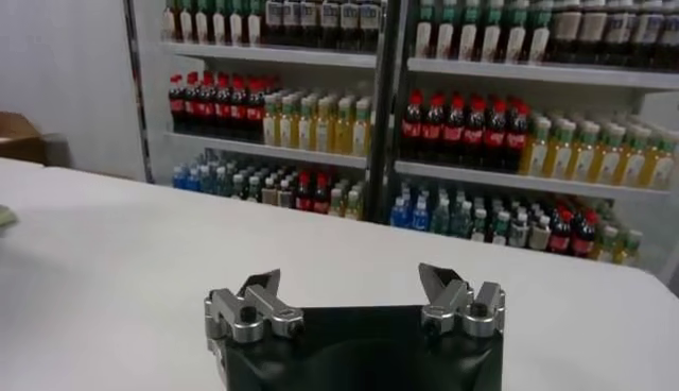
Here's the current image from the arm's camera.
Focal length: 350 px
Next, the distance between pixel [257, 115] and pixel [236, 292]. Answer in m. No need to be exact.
1.1
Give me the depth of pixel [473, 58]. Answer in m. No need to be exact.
1.2
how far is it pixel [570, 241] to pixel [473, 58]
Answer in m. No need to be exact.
0.7
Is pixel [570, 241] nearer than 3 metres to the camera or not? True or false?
True
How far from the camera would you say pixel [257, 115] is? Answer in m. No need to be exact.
1.4
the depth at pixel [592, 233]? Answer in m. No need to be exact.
1.2
